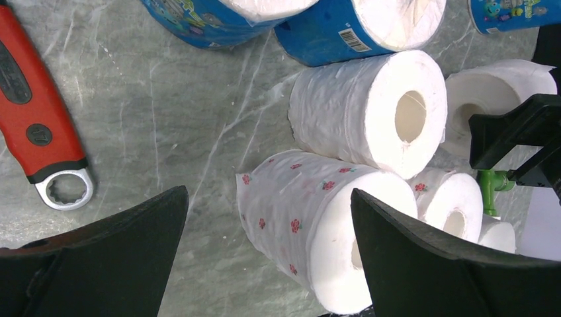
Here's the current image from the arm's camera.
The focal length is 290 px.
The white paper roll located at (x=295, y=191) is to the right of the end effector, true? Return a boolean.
True

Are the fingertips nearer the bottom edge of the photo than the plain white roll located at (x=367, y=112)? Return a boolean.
True.

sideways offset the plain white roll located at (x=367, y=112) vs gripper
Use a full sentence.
Centering the tool tip on the plain white roll located at (x=367, y=112) calls for a sideways translation of 67 mm right.

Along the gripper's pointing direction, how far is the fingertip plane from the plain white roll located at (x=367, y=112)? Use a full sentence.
The gripper's remaining advance to be level with the plain white roll located at (x=367, y=112) is 73 mm.

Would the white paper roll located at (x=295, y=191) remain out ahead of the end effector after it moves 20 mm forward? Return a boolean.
True

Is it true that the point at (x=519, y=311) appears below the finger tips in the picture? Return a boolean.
True.

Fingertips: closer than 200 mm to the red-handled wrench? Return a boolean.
True

